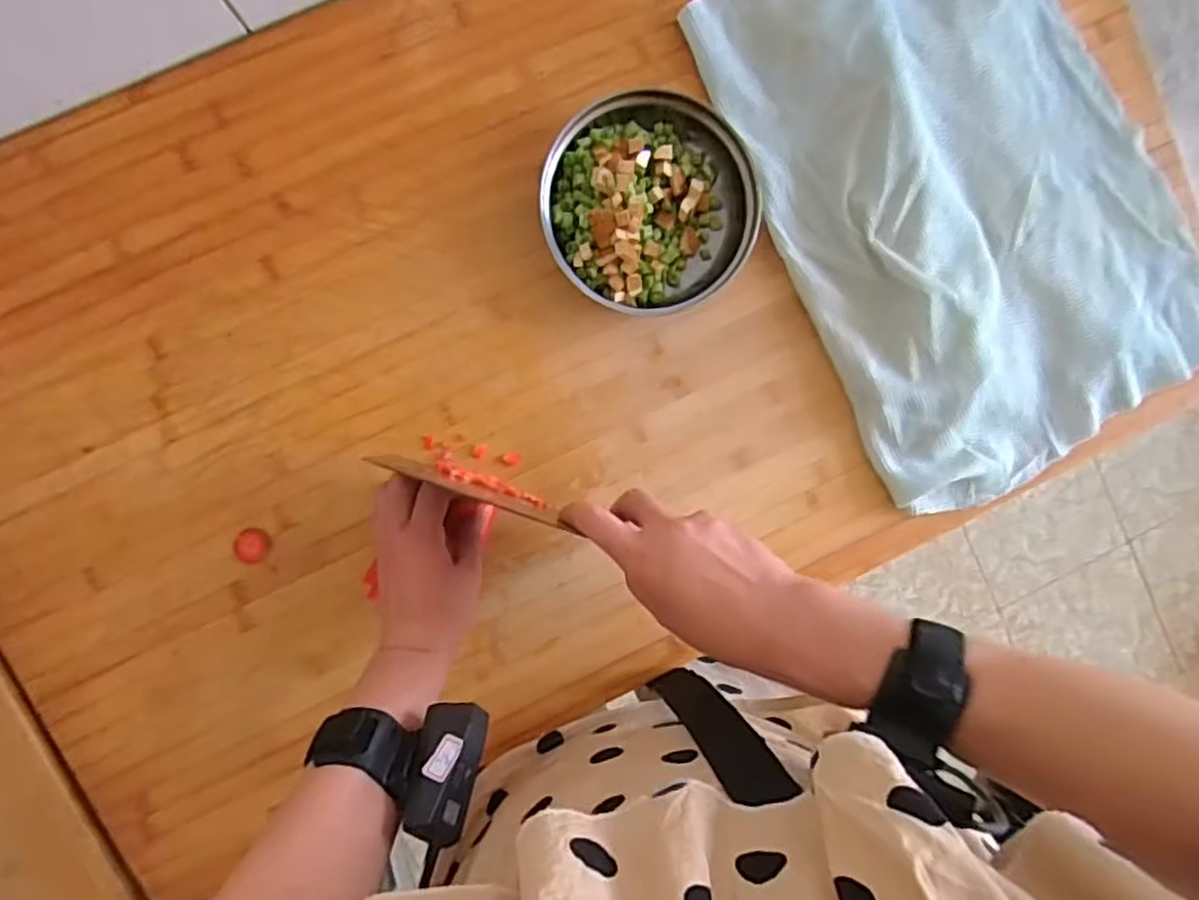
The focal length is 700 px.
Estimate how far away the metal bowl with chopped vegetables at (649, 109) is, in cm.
51.6
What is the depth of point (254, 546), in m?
0.521
